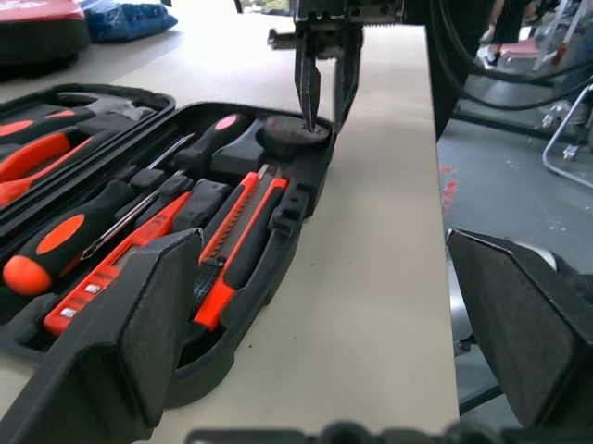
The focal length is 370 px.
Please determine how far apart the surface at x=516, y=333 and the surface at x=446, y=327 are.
11.5 cm
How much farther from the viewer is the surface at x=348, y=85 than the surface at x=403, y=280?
5.9 cm
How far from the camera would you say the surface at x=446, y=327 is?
17.9 cm
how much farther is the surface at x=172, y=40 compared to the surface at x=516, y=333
53.7 cm
